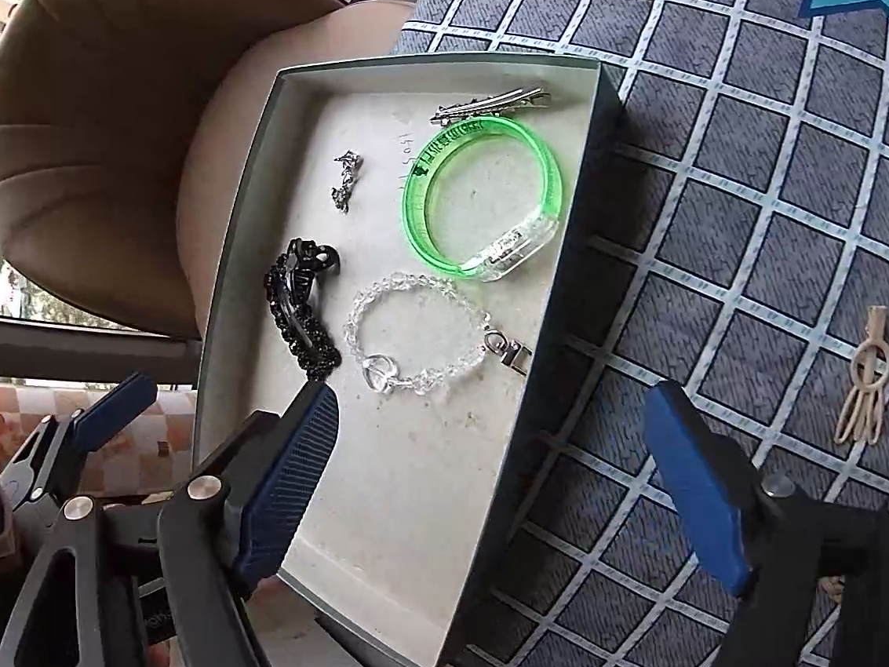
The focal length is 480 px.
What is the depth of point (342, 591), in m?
0.221
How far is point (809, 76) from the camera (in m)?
0.169
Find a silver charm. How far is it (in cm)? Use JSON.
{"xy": [348, 181], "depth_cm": 26.6}
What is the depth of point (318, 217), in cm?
27.7
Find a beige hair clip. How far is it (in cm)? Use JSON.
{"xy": [867, 388], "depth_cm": 14.0}
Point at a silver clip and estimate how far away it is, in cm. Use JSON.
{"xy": [490, 103], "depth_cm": 22.5}
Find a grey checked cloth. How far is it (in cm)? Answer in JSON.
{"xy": [815, 198], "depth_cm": 16.5}
